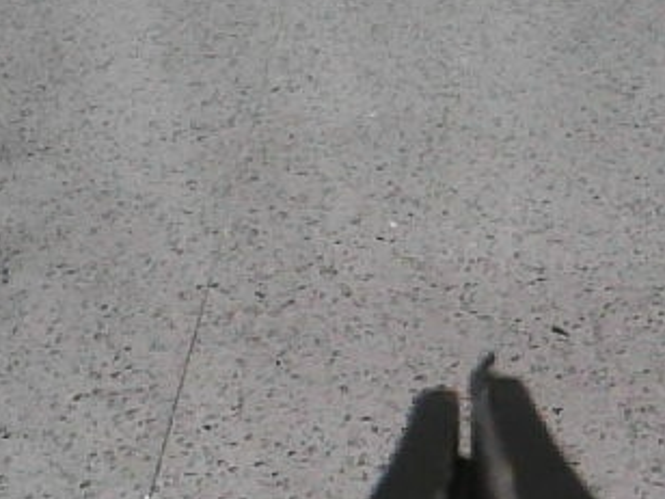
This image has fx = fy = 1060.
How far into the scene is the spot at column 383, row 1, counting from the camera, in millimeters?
532 millimeters
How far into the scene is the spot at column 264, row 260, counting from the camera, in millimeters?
396 millimeters
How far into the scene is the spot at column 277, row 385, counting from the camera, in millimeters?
351 millimeters
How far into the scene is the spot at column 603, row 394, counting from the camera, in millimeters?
334 millimeters
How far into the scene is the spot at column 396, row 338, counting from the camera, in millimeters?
361 millimeters
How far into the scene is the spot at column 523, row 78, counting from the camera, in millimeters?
469 millimeters
